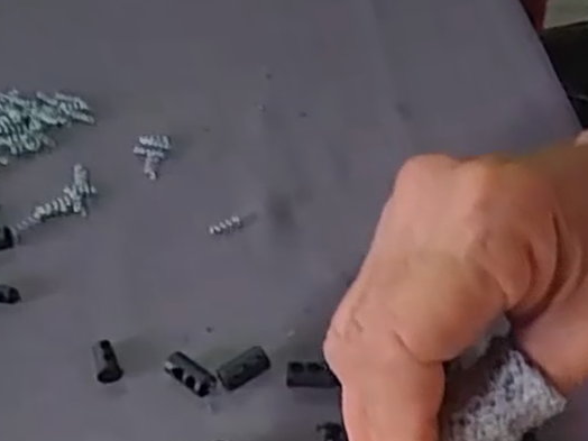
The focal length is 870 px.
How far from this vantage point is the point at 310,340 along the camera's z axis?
0.329 meters

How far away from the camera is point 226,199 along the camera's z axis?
382mm

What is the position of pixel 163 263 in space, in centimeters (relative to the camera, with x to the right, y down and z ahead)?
(-5.3, 1.8, 36.4)

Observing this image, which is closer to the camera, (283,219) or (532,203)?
(532,203)

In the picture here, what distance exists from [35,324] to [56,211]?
58 millimetres

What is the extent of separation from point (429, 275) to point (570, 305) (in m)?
0.038

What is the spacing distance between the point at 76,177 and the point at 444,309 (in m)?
0.243

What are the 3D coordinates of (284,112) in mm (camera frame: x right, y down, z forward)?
(-4, -52, 428)

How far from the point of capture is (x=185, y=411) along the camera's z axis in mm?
315

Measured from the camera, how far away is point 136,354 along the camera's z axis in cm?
33.4

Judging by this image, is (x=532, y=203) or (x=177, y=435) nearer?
(x=532, y=203)

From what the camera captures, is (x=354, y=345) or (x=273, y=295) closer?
(x=354, y=345)

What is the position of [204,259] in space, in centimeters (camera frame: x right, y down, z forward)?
(-3.6, 1.6, 36.4)

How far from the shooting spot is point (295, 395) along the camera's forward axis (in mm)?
312

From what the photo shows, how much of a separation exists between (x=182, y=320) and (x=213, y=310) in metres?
0.013

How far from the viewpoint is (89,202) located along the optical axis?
1.273ft

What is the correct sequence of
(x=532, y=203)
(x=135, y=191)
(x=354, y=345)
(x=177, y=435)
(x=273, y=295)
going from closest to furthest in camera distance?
(x=532, y=203), (x=354, y=345), (x=177, y=435), (x=273, y=295), (x=135, y=191)

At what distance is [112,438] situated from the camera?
31.1cm

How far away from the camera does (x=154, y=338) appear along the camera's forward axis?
338mm

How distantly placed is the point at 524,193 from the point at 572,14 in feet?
2.368

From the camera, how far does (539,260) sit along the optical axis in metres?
0.196

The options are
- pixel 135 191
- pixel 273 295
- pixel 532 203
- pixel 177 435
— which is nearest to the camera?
pixel 532 203

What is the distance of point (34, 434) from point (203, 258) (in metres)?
0.095
